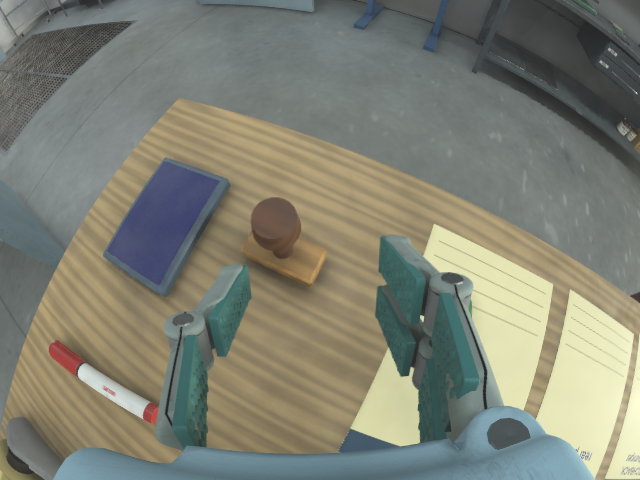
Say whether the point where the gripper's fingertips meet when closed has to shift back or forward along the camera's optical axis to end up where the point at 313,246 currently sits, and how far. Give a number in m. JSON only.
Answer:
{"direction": "forward", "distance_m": 0.100}

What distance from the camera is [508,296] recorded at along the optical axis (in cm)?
23.2

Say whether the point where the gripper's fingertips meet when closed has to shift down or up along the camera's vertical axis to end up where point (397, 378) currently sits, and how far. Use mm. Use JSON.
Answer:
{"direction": "down", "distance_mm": 83}

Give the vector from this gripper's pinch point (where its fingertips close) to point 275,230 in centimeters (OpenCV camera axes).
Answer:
(-2.3, -3.0, 4.4)

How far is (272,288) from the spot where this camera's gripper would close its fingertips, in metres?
0.114

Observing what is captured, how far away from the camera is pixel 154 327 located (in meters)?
0.219

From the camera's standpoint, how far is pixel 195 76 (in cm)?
173.5

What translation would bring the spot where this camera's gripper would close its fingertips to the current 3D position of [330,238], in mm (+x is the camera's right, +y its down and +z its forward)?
(11, -26, 124)

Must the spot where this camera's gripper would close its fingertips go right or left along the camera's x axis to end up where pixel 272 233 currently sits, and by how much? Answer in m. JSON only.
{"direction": "left", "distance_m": 0.025}

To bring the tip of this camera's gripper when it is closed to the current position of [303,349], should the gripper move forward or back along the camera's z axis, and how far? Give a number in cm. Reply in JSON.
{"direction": "forward", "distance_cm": 8.9}

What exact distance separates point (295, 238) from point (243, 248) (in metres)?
0.062

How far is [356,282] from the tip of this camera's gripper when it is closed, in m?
0.115

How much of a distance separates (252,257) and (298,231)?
6.3 centimetres

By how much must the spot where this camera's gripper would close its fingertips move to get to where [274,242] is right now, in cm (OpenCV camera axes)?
(-2.4, -2.3, 4.6)

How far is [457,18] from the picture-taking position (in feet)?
6.389

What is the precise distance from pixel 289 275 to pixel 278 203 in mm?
67

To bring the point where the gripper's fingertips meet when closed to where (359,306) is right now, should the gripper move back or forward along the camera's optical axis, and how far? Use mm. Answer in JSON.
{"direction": "forward", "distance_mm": 103}

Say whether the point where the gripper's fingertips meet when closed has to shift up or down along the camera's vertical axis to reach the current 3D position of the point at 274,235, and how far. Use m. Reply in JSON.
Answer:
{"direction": "up", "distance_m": 0.027}

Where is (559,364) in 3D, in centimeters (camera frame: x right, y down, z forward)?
(23.3, 12.1, 20.5)

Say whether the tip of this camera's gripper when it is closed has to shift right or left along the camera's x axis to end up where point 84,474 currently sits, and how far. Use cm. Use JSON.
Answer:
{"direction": "left", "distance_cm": 3.0}
